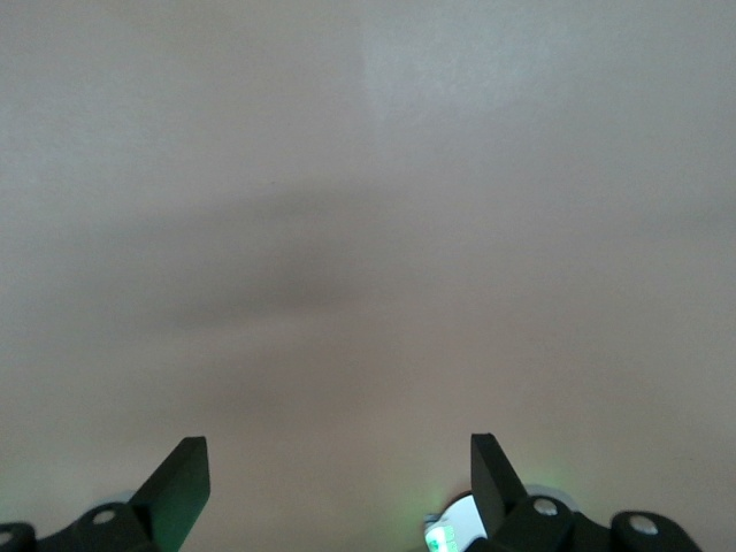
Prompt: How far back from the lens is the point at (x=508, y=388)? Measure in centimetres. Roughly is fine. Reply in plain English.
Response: The camera is 63 centimetres from the point at (x=508, y=388).

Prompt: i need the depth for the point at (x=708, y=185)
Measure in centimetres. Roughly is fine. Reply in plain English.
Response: Depth: 54 centimetres.

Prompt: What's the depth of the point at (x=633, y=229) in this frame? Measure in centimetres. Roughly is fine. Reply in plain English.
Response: Depth: 56 centimetres.

